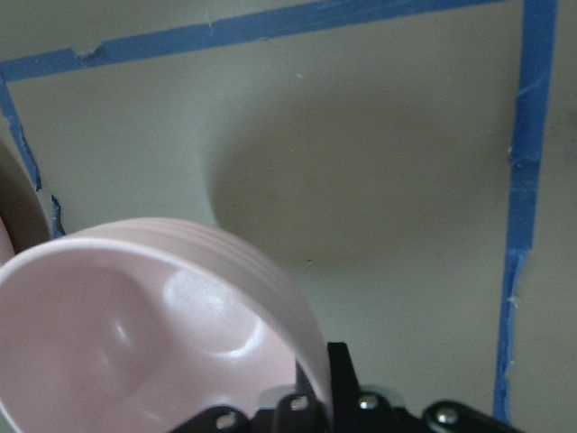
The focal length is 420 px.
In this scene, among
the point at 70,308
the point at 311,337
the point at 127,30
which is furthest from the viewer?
the point at 127,30

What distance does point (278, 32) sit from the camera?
15.8 centimetres

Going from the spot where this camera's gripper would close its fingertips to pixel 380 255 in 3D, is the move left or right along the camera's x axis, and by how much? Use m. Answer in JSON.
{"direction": "right", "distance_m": 0.029}

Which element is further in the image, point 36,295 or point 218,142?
point 218,142

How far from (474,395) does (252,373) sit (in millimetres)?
118

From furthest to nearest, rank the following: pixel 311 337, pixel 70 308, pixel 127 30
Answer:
pixel 127 30 → pixel 70 308 → pixel 311 337

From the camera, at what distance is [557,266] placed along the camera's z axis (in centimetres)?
16.9

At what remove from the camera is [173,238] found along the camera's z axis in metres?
0.120

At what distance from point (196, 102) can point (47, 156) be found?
0.316 ft

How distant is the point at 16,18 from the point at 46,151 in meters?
0.063

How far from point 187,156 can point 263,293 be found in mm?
101

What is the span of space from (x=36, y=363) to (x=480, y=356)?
0.189 meters

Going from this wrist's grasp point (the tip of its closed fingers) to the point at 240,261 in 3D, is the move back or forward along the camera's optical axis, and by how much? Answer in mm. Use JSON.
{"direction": "back", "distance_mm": 39}

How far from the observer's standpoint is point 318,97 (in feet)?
0.541

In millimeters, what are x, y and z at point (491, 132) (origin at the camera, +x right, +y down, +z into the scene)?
(74, -31, 153)

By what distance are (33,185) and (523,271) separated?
0.816 ft

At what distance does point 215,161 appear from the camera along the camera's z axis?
7.53 inches

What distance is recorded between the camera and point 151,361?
17.8cm

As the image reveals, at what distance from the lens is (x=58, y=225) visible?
23.8 centimetres

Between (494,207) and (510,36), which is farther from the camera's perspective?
(494,207)

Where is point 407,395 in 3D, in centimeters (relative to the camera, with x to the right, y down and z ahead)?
(6.3, 9.5, 22.4)

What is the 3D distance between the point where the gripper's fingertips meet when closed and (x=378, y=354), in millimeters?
67

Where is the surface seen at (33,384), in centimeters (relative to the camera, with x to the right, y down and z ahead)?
(-9.0, 5.9, 14.7)

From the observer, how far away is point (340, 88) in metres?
0.161

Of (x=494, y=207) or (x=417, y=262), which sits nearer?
(x=494, y=207)

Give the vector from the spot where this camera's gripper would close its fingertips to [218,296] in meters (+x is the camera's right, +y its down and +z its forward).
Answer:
(-0.042, -0.025, 0.014)

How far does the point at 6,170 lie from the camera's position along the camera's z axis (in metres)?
0.232
